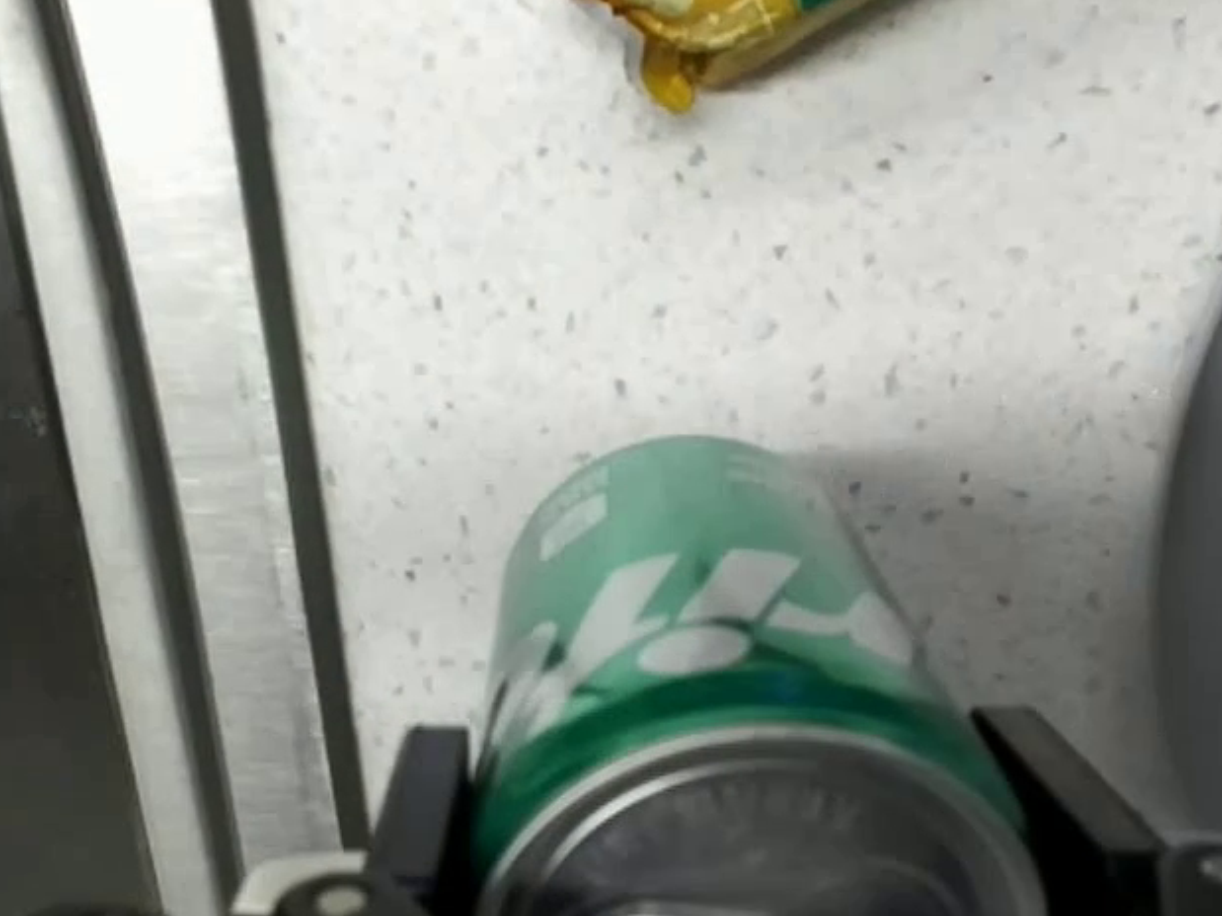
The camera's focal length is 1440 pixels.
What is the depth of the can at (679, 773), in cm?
13.9
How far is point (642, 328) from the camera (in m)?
0.258
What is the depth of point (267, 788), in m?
0.300
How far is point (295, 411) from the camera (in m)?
0.271
